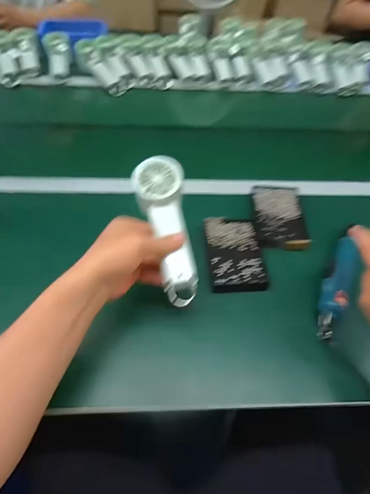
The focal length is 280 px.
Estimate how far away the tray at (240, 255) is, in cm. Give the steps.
Edges: (236, 220), (236, 292)
Real span ~ 12.2 cm
Span in the image = 292 - 220 = 72 px
Distance = focal length * real span / span in the image = 280 * 12.2 / 72 = 47.4 cm
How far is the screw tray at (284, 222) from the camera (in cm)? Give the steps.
Edges: (281, 187), (281, 248)
Real span ~ 11.3 cm
Span in the image = 248 - 187 = 61 px
Distance = focal length * real span / span in the image = 280 * 11.3 / 61 = 51.9 cm
